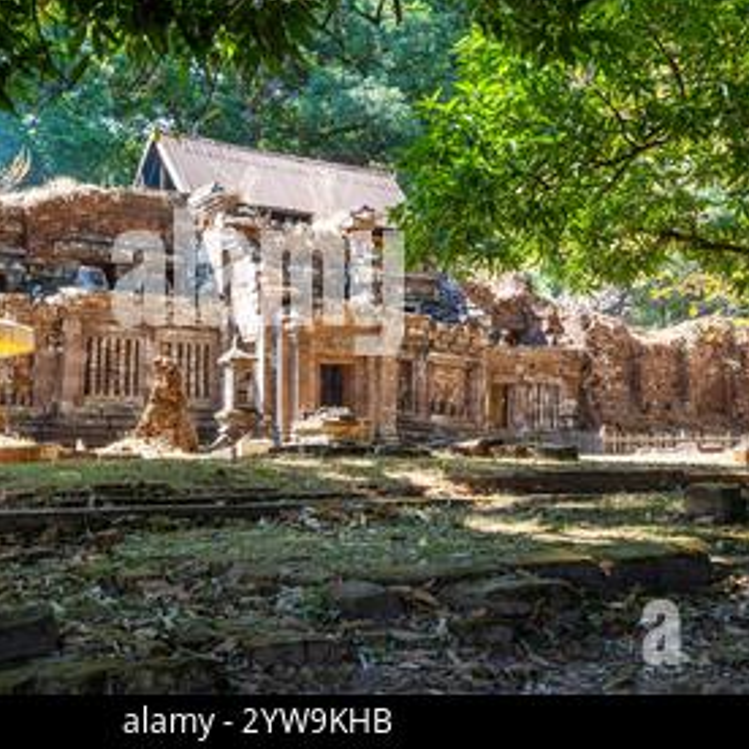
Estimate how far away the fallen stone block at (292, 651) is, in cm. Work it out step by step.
Endpoints: (246, 653), (349, 649)
Physical span ≈ 37.4 cm
Span in pixels = √((349 − 246)² + (653 − 649)²) = 103 px
Focal length ≈ 1060 px
Depth = focal length × physical span / span in pixels = 1060 × 37.4 / 103 = 384.9 cm
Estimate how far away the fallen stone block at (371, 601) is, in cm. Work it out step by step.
Endpoints: (328, 601), (404, 601)
Physical span ≈ 31.5 cm
Span in pixels = 404 − 328 = 76 px
Depth = focal length × physical span / span in pixels = 1060 × 31.5 / 76 = 439.3 cm
